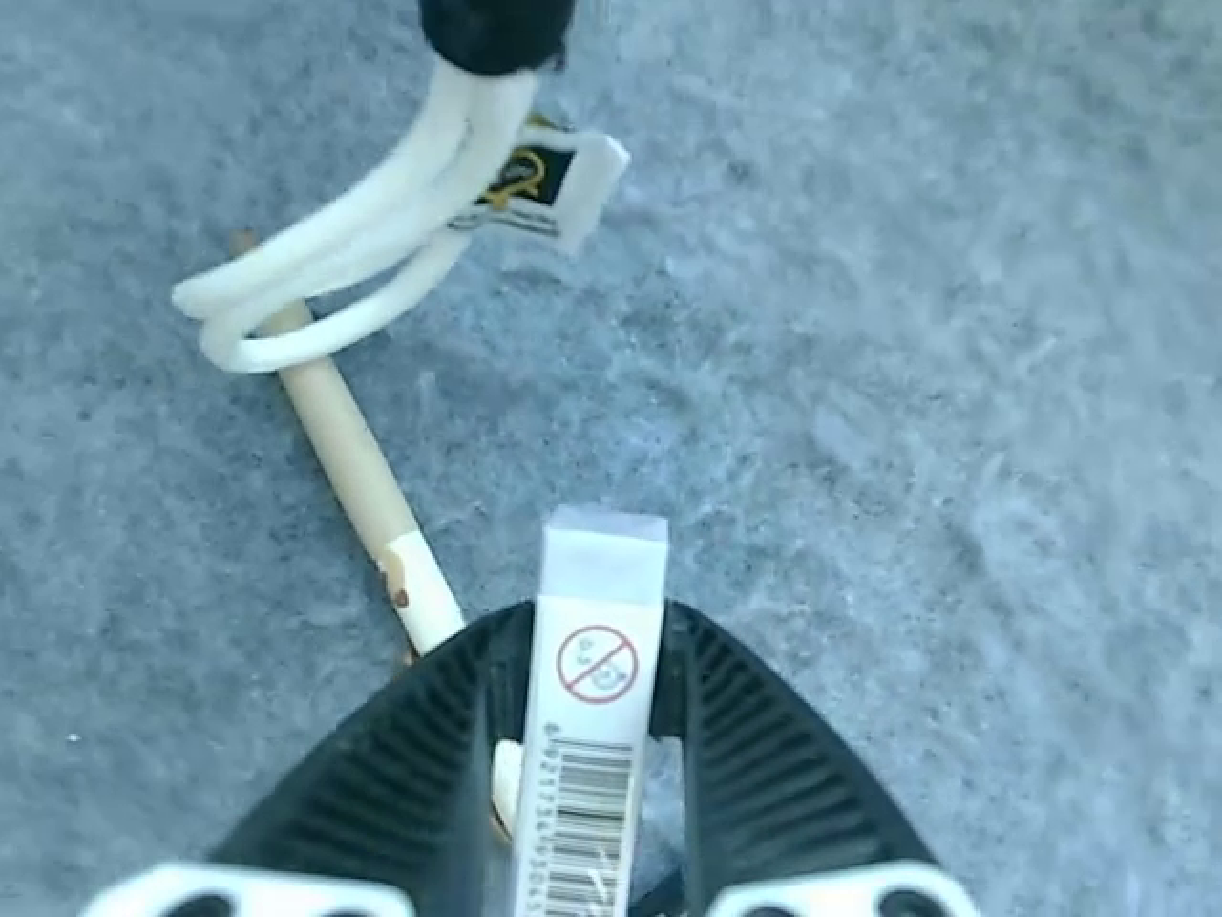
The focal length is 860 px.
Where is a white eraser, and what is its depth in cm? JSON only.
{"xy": [592, 738], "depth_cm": 10.6}
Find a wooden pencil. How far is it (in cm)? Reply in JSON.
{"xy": [356, 476], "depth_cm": 16.4}
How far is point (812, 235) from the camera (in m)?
0.17
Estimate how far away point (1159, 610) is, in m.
0.17
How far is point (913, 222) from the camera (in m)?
0.17
